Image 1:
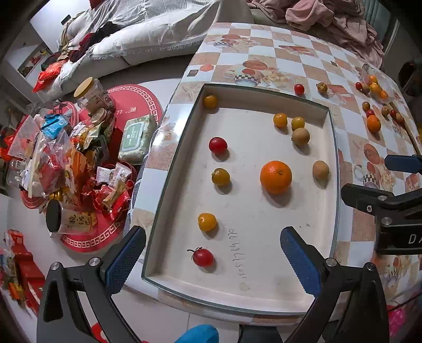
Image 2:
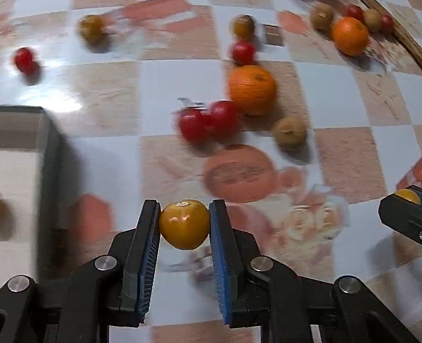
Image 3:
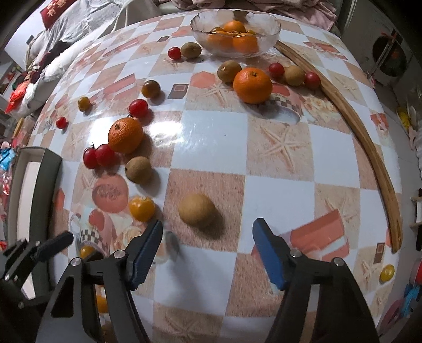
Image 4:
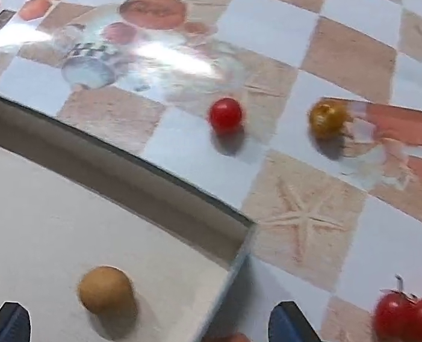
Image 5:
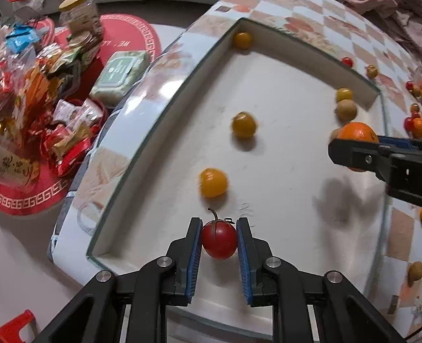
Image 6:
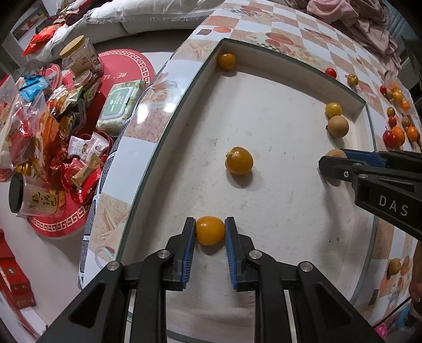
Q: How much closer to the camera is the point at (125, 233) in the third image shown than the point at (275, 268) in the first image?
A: 0.034 m
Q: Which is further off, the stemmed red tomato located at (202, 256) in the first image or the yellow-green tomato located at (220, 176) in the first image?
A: The yellow-green tomato
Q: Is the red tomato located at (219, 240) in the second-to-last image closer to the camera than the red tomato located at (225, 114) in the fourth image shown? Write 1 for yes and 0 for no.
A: 1
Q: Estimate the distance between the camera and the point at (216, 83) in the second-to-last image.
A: 0.194 m
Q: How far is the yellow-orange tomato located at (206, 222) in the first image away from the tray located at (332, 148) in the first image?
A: 0.199 m
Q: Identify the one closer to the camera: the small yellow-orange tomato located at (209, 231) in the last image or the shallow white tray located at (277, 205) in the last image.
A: The small yellow-orange tomato
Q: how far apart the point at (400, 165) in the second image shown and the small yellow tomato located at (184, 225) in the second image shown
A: 0.219 m
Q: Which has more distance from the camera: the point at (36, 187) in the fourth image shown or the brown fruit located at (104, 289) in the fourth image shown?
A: The point at (36, 187) in the fourth image shown
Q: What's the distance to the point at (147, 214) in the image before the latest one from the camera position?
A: 0.150 m
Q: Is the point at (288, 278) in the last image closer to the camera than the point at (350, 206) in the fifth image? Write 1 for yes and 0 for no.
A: 1
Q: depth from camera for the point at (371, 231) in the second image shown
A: 0.205 m
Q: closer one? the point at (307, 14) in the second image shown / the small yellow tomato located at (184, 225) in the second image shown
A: The small yellow tomato located at (184, 225) in the second image shown
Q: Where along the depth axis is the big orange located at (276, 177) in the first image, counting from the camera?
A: 0.170 m
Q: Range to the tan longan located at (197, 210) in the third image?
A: 0.109 m
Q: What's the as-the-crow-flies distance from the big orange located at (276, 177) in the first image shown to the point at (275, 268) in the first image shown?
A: 0.111 m
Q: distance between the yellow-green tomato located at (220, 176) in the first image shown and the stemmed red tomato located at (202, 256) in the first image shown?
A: 0.095 m
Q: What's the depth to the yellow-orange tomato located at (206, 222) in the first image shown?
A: 0.179 m
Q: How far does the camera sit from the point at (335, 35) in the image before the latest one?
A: 0.262 m
